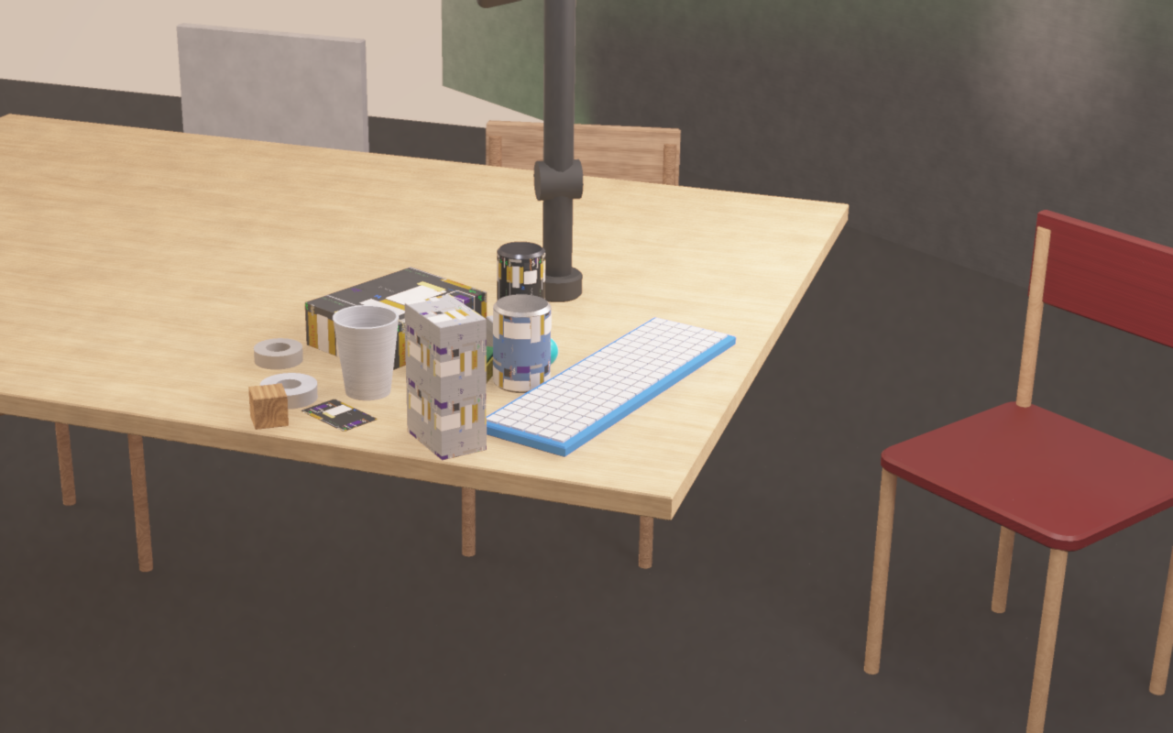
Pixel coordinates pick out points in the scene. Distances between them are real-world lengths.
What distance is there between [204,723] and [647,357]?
4.398ft

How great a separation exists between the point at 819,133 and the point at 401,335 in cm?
386.5

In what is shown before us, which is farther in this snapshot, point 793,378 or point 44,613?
point 793,378

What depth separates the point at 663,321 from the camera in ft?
8.17

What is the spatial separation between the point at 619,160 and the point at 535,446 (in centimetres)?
182.9

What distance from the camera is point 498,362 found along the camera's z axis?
90.00 inches

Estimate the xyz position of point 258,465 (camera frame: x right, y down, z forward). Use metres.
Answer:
(-0.773, 0.234, 4.228)

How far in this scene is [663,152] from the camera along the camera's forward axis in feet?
12.66

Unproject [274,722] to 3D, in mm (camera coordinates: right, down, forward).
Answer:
(-566, 646, 3251)

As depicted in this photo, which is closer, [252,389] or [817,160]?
[252,389]

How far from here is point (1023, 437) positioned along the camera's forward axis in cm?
335.3

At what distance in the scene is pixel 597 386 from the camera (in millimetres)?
2275

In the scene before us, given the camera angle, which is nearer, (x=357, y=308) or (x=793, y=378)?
(x=357, y=308)

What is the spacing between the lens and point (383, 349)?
2235mm

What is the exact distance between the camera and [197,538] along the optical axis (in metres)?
3.89

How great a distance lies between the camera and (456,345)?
2060 millimetres

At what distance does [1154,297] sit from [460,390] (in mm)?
1621
